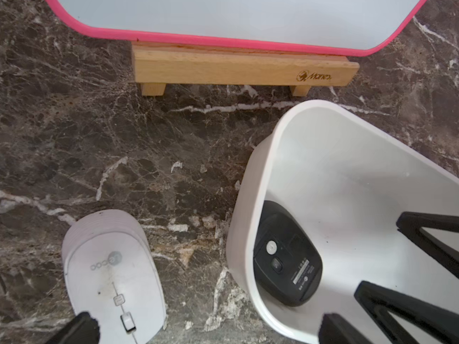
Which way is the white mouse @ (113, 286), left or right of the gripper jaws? left
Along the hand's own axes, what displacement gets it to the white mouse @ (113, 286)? 6.3 cm to the left / 3.7 cm down / 5.2 cm forward
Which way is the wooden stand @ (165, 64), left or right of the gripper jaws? left
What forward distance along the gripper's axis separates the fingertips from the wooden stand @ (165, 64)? 11.1 cm
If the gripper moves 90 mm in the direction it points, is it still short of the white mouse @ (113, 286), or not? no
